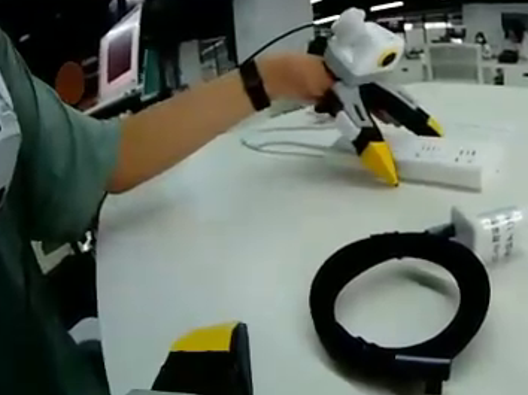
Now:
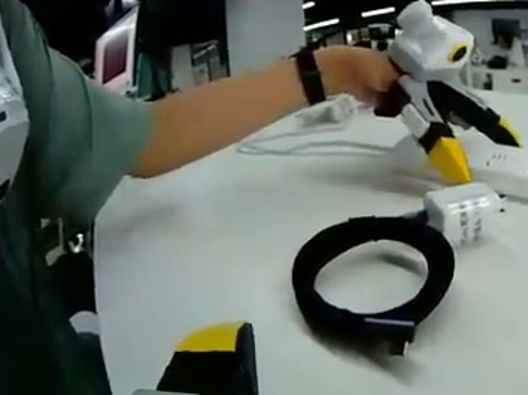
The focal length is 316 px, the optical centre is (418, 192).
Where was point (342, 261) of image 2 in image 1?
[363, 281]
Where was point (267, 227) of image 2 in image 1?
[279, 238]
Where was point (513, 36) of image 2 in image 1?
[524, 30]
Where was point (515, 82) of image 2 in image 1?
[526, 77]
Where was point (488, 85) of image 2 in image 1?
[499, 80]
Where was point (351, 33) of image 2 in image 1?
hidden
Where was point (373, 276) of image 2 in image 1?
[398, 298]
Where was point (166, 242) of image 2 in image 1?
[171, 253]
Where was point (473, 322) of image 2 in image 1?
[508, 350]
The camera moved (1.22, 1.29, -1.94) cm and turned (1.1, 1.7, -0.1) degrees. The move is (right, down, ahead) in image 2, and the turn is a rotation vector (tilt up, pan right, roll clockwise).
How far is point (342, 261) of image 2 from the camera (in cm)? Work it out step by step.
Match in image 1: (363, 281)
Lens distortion: small
Corrected for the turn = (363, 281) rotated by (-1.1, -1.7, 0.1) degrees = (353, 288)
Parallax in y = 288 - 261 = 27 px
Pixels from centre = 288 - 192 = 96 px
Depth = (focal length · move down - pixels from centre · move ahead) / parallax = (316 · 1.29 - 96 · (-1.94)) / 27 = (407.64 - (-186.24)) / 27 = 593.88 / 27 = 22.0 cm
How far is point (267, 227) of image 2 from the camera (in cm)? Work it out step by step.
Match in image 1: (279, 238)
Lens distortion: too large to triangulate
Depth by eye ≈ 27.2 cm
